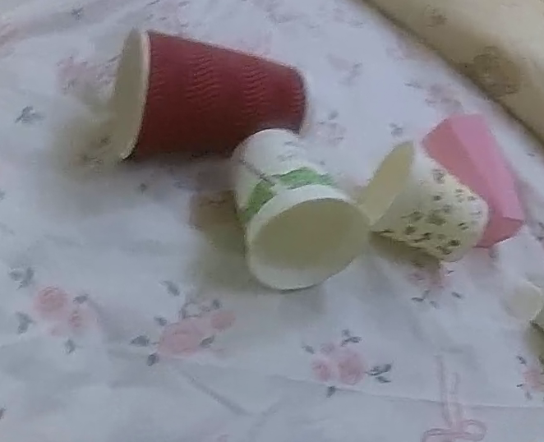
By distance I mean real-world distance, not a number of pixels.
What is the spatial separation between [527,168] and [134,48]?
0.36m

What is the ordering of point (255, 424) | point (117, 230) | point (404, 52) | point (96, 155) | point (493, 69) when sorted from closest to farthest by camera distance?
point (255, 424), point (117, 230), point (96, 155), point (493, 69), point (404, 52)

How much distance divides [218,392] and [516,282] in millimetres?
256

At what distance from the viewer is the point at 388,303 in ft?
1.04

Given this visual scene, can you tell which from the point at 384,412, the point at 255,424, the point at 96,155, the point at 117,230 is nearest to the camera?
the point at 255,424

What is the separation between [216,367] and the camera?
0.848ft

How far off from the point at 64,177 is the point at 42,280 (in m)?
0.08

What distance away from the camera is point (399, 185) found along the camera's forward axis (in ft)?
1.01

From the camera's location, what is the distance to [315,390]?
0.27 meters

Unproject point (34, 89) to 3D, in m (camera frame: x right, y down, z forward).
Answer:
(-0.174, -0.103, 0.335)

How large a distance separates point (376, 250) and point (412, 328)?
0.196ft

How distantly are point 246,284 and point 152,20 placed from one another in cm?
27.0

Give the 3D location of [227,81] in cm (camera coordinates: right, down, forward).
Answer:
(-2.9, -8.8, 31.0)

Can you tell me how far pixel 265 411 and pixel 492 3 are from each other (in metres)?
0.51

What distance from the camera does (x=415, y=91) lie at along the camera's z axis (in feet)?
1.60

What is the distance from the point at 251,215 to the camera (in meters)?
0.28

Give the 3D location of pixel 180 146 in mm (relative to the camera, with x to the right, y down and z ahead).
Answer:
(-58, -48, 315)

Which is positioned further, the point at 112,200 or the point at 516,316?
the point at 516,316

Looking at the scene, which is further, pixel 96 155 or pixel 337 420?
pixel 96 155

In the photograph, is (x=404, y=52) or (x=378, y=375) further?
(x=404, y=52)

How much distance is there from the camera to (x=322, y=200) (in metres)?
0.26

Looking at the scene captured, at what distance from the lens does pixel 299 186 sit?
10.56 inches

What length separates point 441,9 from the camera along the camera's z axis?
1.686 ft
